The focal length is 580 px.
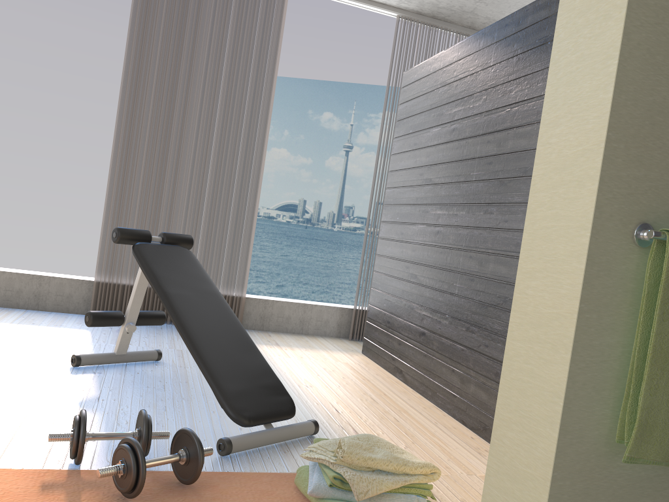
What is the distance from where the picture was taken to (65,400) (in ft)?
8.11

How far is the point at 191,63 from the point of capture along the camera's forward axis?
4331 mm

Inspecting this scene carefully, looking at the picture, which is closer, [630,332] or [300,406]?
[630,332]

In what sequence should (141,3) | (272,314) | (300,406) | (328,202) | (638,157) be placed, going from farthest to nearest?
1. (328,202)
2. (272,314)
3. (141,3)
4. (300,406)
5. (638,157)

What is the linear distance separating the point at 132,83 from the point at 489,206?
2.77m

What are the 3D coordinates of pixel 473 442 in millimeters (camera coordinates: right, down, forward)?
(653, 895, 2713)

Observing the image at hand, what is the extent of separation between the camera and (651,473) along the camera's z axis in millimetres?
1127

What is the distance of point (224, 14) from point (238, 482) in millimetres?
3579

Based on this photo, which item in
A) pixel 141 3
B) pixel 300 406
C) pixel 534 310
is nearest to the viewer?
pixel 534 310

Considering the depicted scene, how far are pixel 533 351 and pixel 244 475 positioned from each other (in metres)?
1.24

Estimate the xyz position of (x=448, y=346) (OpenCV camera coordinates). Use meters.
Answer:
(0.63, 0.52, 3.20)

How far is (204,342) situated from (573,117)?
5.94 ft

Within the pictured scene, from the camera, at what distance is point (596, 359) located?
1.07 meters

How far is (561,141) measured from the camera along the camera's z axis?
3.78ft

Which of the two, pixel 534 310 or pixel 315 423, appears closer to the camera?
pixel 534 310

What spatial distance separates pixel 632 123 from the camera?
1.05m

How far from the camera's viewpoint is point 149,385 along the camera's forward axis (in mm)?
2851

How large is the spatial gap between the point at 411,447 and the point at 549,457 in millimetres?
1526

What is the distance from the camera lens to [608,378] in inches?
42.5

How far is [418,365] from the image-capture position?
350cm

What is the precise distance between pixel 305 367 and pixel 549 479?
8.94 feet

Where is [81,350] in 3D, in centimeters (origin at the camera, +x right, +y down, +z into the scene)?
(-144, 57, 330)
